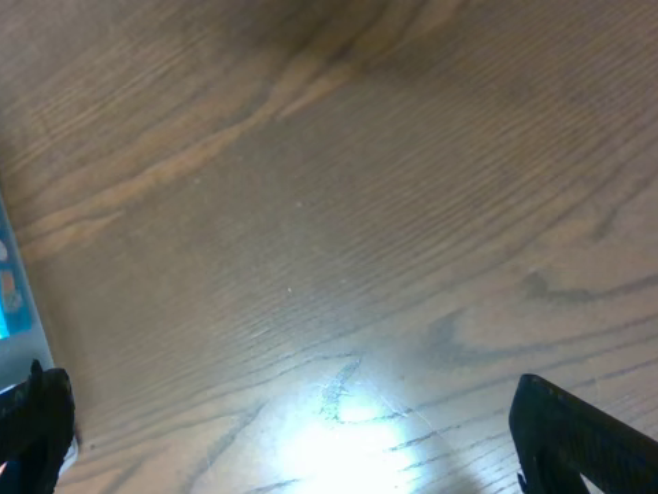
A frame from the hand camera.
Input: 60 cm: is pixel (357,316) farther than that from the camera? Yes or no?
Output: No
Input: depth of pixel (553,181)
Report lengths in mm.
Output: 311 mm
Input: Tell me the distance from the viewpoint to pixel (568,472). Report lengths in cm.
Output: 8.7 cm
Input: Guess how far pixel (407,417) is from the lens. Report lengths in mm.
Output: 325 mm
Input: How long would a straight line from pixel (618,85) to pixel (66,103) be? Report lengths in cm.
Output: 40.1 cm
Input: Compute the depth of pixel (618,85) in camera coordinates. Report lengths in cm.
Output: 30.5 cm
